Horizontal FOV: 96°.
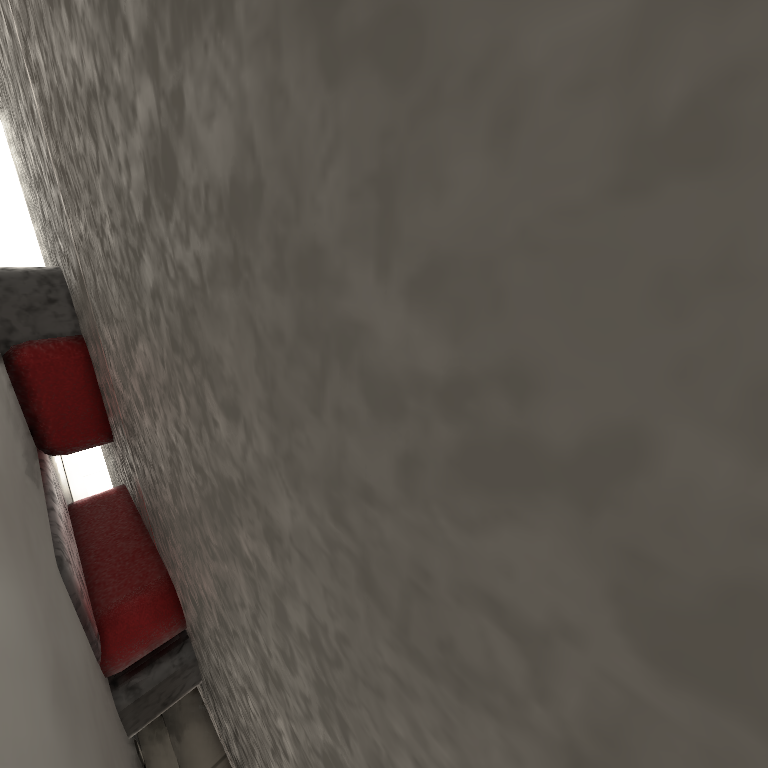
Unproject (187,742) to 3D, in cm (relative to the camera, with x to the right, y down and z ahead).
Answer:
(-56.8, 103.5, 99.2)

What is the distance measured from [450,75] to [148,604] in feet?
3.710

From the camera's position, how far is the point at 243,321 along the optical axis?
0.719 ft

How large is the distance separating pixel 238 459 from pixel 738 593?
0.965ft

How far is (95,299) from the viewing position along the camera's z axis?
25.50 inches

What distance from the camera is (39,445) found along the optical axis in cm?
97.8

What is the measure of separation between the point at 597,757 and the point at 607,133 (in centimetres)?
18.0

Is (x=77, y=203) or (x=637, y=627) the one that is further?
(x=77, y=203)

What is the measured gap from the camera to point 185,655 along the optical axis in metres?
0.897

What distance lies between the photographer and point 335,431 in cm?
17.4

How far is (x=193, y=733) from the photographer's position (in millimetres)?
1011

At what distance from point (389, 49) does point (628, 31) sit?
0.067 meters

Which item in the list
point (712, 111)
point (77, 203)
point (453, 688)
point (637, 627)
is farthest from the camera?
point (77, 203)

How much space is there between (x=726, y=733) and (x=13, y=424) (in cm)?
104.6

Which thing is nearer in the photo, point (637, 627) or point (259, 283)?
point (637, 627)

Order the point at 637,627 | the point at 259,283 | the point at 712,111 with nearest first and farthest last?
the point at 712,111 → the point at 637,627 → the point at 259,283

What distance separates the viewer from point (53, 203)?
2.444ft

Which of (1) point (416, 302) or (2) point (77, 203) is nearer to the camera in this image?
(1) point (416, 302)

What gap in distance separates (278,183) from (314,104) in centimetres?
3.8

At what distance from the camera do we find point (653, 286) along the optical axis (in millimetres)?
73

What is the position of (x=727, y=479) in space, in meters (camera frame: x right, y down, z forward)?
(0.072, 0.020, 0.072)

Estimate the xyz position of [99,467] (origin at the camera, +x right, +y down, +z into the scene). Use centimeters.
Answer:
(-177.5, 52.1, 214.4)

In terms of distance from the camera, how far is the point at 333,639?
24.0cm
